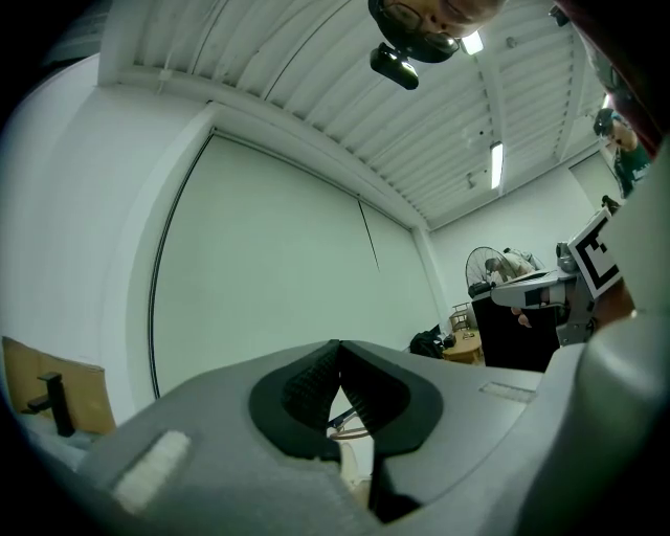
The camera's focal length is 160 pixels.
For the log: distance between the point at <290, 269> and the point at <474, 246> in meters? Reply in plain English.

Roughly 3.86 meters in a straight line.

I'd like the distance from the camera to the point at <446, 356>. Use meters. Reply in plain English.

It's 1.43 meters away.

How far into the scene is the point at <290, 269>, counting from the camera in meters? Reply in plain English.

That's 0.95 meters.

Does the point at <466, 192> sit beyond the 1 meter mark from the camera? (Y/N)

Y

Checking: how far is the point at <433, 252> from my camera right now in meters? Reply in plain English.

Approximately 3.10 meters.

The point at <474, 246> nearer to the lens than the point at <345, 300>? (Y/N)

N

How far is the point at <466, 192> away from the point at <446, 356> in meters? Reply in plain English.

About 3.01 meters apart.

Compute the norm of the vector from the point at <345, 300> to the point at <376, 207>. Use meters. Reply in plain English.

roughly 1.62 meters

